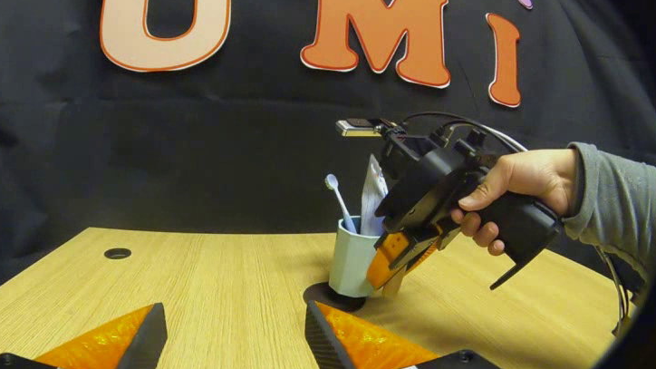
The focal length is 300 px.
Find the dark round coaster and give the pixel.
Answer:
(320, 296)

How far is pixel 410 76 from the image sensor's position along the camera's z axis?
625 millimetres

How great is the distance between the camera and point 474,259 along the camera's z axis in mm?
657

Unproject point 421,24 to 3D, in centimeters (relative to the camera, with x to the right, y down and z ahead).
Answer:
(26.6, -42.3, 58.7)

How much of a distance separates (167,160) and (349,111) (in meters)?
0.41

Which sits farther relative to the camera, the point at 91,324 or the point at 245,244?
the point at 245,244

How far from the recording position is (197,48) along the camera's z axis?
0.47 meters

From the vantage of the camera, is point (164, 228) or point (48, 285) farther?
point (164, 228)

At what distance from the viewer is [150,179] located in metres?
0.53

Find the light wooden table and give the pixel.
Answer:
[216,285]

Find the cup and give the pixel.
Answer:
(349, 261)

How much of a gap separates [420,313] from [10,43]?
1032 millimetres

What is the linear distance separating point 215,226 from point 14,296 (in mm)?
469

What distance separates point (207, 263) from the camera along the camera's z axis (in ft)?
1.67

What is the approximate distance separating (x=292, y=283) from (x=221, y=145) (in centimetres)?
34.0

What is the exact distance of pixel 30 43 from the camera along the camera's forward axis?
29.5 cm

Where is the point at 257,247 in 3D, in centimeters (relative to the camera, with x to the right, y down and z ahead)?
(-14.8, 15.9, 60.6)

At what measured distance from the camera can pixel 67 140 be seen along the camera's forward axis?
0.43 metres

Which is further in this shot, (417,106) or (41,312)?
(417,106)

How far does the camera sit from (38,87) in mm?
350
